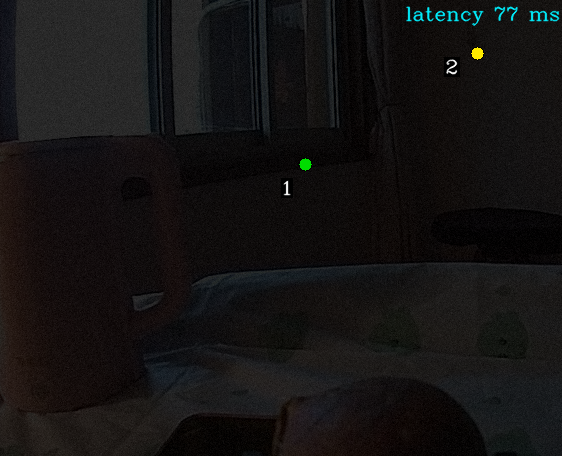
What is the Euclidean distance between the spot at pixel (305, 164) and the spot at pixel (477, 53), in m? 1.13 m
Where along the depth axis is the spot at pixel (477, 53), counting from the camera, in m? 2.42 m
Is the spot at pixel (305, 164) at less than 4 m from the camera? yes
